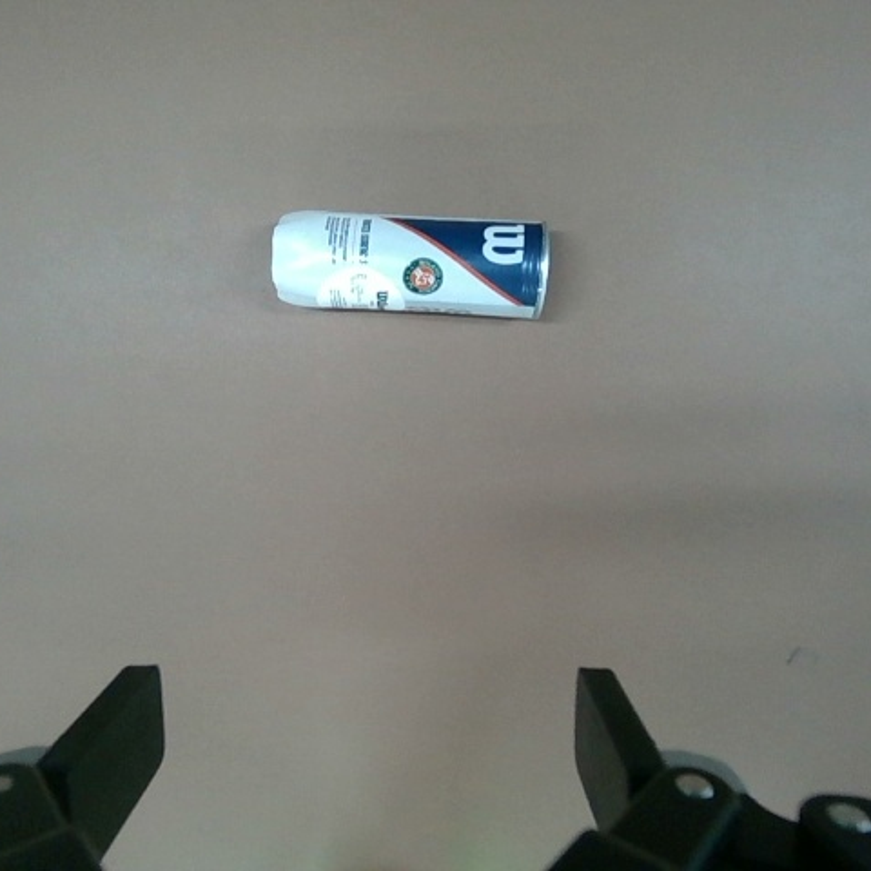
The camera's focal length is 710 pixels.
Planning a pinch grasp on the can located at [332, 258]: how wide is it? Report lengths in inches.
approximately 2.8 inches
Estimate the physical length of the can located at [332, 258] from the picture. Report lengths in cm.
approximately 20.7 centimeters
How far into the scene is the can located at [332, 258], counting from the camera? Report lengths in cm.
approximately 52.9 centimeters
